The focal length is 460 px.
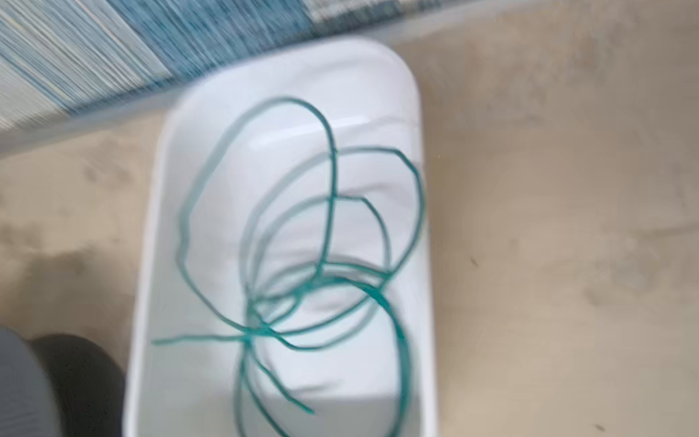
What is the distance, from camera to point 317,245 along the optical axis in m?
0.306

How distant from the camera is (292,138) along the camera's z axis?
33.1 cm

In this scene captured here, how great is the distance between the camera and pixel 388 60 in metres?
0.260

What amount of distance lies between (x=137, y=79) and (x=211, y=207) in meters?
0.187

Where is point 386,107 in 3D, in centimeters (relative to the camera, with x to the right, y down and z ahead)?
(2.2, -6.5, 29.3)

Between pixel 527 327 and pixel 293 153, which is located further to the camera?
pixel 293 153

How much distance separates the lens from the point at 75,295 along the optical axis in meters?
0.359

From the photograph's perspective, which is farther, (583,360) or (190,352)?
(190,352)

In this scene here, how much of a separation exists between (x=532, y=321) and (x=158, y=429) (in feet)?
0.705

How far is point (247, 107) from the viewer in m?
0.311

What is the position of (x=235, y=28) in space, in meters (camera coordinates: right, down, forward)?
(-0.095, -0.144, 0.380)

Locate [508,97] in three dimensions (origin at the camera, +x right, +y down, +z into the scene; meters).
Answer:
(0.101, -0.071, 0.304)

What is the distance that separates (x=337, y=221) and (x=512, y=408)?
0.148 metres

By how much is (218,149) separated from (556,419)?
0.259 m

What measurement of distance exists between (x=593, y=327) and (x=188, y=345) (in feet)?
0.766

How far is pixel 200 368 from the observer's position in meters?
0.283

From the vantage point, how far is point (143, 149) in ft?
1.271

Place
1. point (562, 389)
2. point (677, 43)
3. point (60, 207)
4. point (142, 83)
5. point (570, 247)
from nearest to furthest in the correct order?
point (562, 389), point (570, 247), point (677, 43), point (60, 207), point (142, 83)

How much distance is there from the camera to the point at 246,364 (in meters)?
0.290

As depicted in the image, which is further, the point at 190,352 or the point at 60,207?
the point at 60,207

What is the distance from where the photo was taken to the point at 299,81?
0.972 feet

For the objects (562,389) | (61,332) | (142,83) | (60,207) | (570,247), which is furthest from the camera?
(142,83)

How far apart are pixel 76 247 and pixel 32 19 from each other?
174 millimetres
